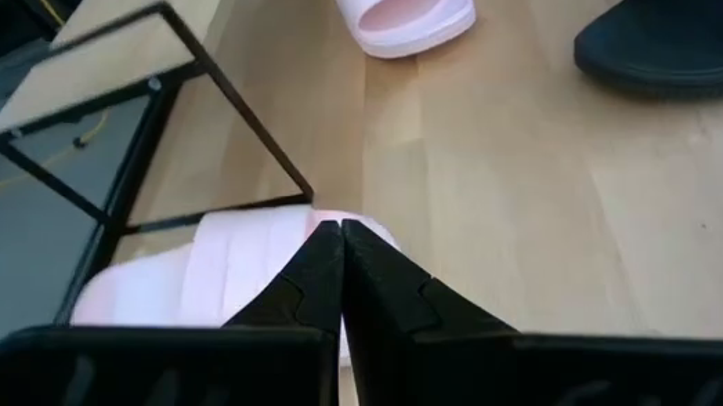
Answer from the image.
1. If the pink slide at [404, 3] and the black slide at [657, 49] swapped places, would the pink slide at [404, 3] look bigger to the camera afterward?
yes
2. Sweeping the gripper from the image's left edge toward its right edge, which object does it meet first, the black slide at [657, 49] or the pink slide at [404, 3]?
the pink slide
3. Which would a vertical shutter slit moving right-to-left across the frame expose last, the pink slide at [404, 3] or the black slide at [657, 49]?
the pink slide
